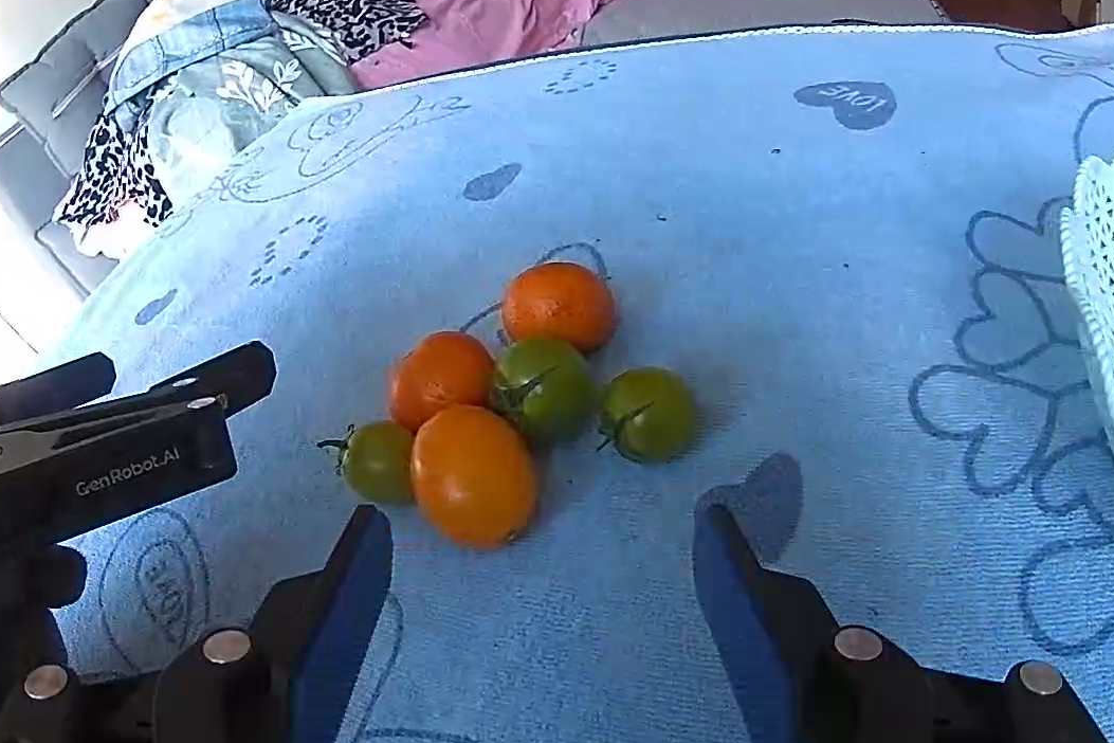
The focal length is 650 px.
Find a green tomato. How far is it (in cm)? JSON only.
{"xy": [646, 404], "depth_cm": 18.6}
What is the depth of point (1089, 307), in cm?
10.7
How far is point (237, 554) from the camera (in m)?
0.217
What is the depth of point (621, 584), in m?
0.172
